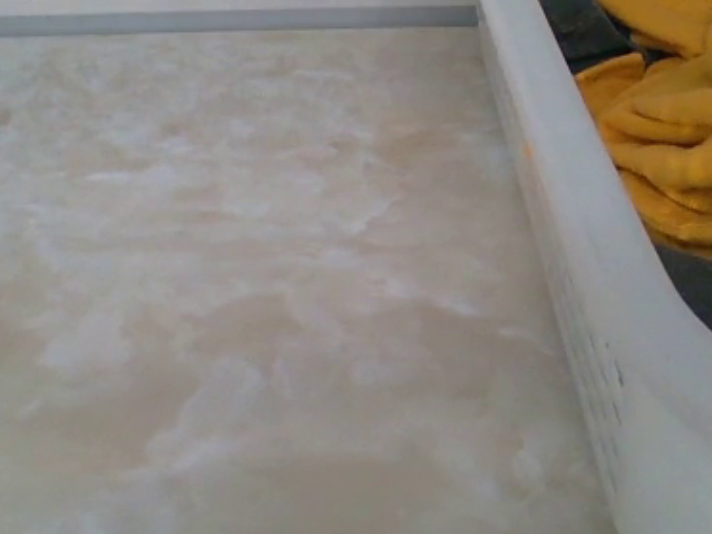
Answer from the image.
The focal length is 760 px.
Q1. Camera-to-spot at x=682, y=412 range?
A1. About 98 mm.

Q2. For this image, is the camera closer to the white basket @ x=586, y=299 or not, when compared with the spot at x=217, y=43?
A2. Yes.

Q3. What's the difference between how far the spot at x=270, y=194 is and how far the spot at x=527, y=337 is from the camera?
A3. About 57 mm.

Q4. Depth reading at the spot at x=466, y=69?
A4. About 381 mm.

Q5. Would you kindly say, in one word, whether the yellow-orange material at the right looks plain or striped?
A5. Plain

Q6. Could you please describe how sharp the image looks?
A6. Slightly soft and grainy

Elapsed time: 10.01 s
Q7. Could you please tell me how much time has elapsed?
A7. 10.01 s

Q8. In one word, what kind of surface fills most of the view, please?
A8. Marble

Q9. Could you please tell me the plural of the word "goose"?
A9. Geese

